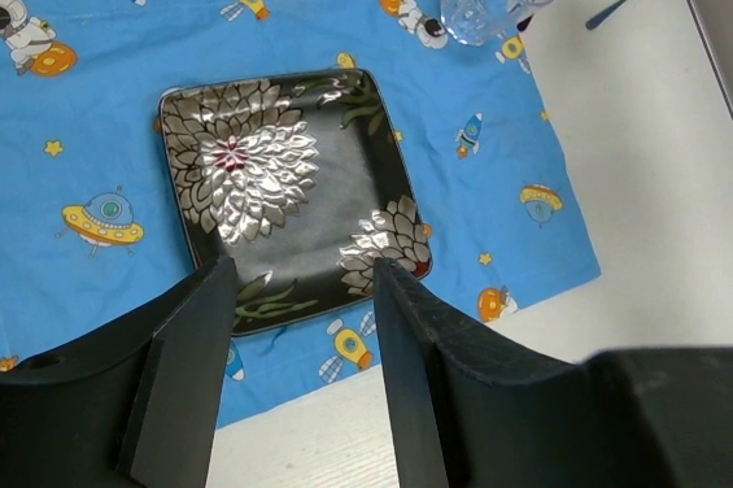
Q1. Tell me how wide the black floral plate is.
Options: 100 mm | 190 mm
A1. 190 mm

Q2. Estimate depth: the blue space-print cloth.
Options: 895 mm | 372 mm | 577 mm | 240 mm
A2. 372 mm

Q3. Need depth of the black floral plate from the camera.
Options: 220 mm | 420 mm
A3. 420 mm

